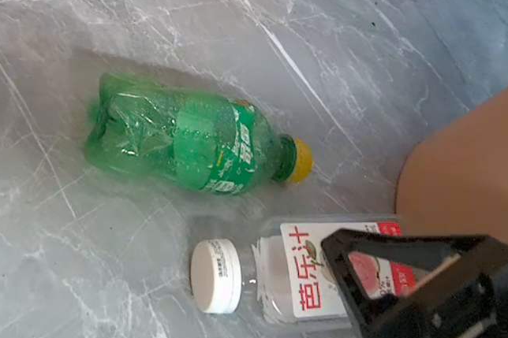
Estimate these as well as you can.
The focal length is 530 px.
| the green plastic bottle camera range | 32.2 centimetres |
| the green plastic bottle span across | 5.7 centimetres |
